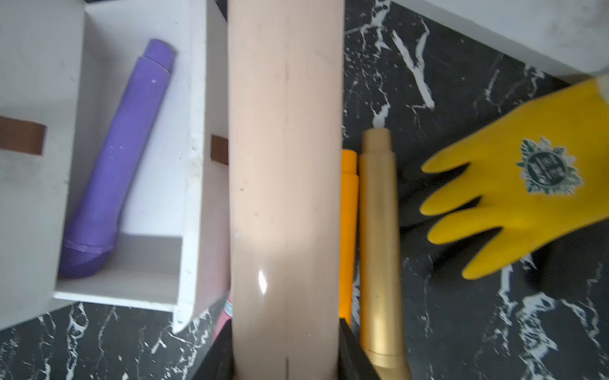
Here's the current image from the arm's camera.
Which of the spot at pixel (231,104) and the spot at pixel (171,370) is at the greater distance from the camera?
Answer:
The spot at pixel (171,370), it's more distant.
Is the spot at pixel (421,29) less than 5.3 in out from the lens?
Answer:
No.
Give me the range from the camera to the spot at pixel (108,365).
Answer:
Looks like 10.4 in.
Let me know the depth of the spot at pixel (359,17).
Answer:
Roughly 10.1 in.
is the spot at pixel (566,173) closer than 20 in to the camera
Answer:
Yes.
What distance separates the spot at pixel (171,370) from the spot at pixel (421,29)?
Answer:
Just about 16.4 in.
Say the depth of the spot at pixel (71,8).
Answer:
Close to 7.6 in.
